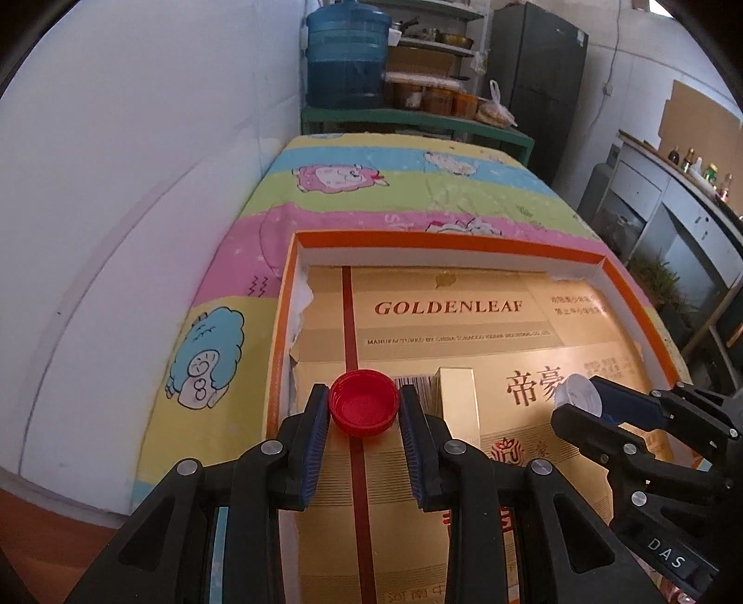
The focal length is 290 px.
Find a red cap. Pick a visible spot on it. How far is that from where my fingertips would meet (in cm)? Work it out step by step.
Where the fingertips would meet: pixel (365, 393), depth ≈ 13.1 cm
Red cap: pixel (365, 399), depth ≈ 12.5 cm
Ahead = object depth - fingertip depth = 12.5 - 13.1 = -0.6 cm
Right of the fingertips ≈ 0.0 cm
Down from the fingertips ≈ 0.1 cm
Distance = sqrt(ahead^2 + right^2 + down^2) = sqrt((-0.6)^2 + 0.0^2 + 0.1^2) = 0.6 cm
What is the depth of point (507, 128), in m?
0.796
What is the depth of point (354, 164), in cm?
37.6
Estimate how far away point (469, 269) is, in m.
0.220
